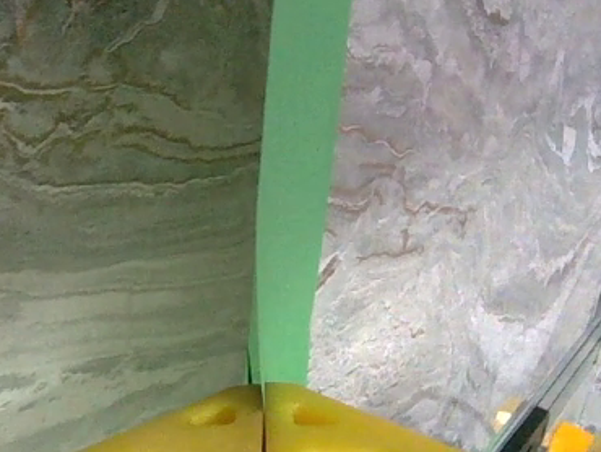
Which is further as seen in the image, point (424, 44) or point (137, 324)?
point (424, 44)

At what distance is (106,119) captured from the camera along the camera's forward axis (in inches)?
4.30

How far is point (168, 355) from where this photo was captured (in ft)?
0.470

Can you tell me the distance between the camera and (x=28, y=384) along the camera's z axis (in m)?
0.114

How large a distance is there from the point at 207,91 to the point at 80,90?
0.030 m

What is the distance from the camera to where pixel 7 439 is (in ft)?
0.374

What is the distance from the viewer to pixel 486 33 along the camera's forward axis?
229 millimetres

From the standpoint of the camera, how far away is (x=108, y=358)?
0.420 ft

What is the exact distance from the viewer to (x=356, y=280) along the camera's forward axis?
205 millimetres

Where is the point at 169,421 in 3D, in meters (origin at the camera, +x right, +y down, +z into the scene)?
(-0.016, 0.024, 0.078)

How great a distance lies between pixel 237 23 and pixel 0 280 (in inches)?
2.65

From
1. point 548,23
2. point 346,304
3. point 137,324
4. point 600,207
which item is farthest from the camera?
point 600,207

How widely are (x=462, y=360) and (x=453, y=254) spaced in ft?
0.247

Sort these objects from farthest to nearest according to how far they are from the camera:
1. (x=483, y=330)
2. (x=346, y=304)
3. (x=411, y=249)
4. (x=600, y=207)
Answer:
1. (x=600, y=207)
2. (x=483, y=330)
3. (x=411, y=249)
4. (x=346, y=304)

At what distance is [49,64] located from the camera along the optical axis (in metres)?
0.097

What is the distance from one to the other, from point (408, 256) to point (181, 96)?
0.132 m

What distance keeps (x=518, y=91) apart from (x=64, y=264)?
8.67 inches

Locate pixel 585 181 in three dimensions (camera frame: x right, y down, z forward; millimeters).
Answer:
(183, -30, 424)

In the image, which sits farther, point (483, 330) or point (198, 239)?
point (483, 330)

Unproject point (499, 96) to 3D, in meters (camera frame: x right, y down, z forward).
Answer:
(0.079, -0.052, 0.258)

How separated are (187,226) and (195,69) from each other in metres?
0.033

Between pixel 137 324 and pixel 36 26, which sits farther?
pixel 137 324

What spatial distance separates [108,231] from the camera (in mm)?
118
